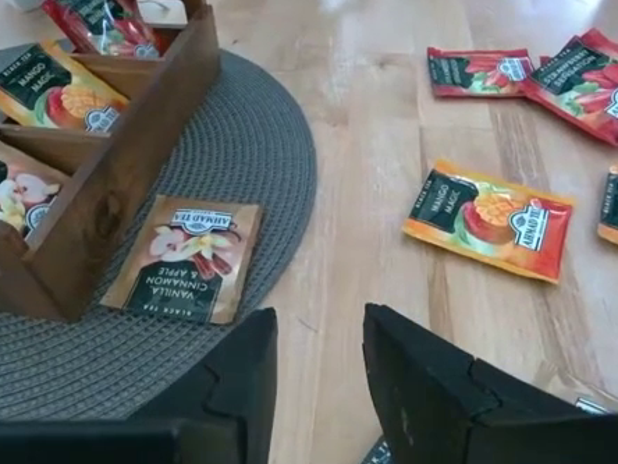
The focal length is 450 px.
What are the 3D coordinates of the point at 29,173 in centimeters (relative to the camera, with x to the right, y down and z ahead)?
(-14.7, -3.1, 22.5)

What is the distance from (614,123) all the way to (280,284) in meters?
0.225

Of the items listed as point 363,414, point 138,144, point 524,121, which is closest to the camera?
point 363,414

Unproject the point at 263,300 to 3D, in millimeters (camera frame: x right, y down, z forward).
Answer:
(-22, 33, 215)

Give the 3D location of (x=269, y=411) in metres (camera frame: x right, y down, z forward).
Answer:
(-0.008, 0.034, 0.085)

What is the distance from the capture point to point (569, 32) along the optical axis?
0.393m

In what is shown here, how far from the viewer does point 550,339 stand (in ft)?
0.663

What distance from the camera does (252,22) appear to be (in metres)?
0.421

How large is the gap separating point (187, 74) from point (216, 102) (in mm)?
33

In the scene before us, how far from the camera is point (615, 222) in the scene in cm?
24.0

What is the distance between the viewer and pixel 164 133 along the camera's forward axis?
276 mm

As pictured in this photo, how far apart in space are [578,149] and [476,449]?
0.281 m

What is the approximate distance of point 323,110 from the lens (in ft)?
1.053

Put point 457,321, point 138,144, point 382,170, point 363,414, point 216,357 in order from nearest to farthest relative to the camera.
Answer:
1. point 216,357
2. point 363,414
3. point 457,321
4. point 138,144
5. point 382,170

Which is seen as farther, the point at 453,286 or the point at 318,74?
the point at 318,74

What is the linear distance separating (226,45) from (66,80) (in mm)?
163

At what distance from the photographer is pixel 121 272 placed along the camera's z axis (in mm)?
219

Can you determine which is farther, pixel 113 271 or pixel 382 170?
pixel 382 170

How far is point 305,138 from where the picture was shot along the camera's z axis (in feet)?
0.982

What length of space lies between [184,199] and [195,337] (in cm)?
8.4

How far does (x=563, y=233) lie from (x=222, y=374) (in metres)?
0.221

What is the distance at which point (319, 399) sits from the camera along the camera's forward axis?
185 mm
